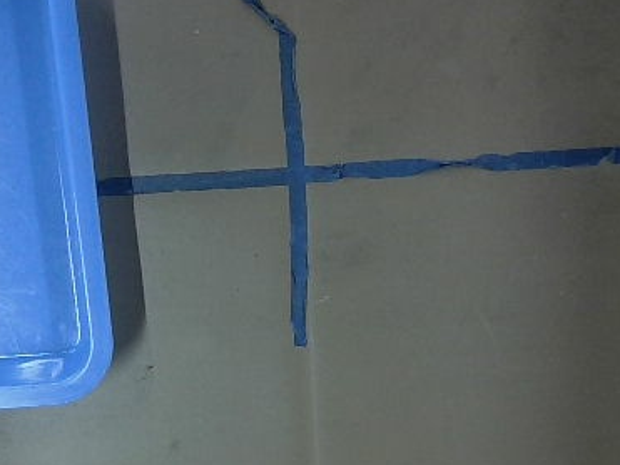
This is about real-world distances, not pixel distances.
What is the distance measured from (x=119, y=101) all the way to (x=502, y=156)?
222 millimetres

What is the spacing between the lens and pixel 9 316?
452 mm

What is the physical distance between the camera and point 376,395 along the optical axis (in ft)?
1.547

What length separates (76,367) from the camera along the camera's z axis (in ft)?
1.424

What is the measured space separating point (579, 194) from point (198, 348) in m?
0.242

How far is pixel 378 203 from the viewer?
18.00 inches

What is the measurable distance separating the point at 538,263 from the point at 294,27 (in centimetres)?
19.7

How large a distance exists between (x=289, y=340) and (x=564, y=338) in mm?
166

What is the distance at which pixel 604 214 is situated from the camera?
1.527 feet

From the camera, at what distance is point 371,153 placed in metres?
0.453

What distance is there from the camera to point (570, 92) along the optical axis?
17.94 inches

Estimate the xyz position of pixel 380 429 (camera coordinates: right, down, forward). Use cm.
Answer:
(4.4, 12.2, 47.5)

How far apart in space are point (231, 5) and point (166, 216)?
0.124 m

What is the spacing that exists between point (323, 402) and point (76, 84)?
0.234m

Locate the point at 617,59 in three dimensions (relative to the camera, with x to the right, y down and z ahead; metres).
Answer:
(0.172, -0.097, 0.455)

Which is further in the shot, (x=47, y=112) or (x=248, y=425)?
(x=248, y=425)

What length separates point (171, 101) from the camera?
17.46 inches

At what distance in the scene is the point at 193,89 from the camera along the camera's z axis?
17.45 inches

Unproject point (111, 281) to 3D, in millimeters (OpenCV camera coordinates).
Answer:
(-119, 29, 454)
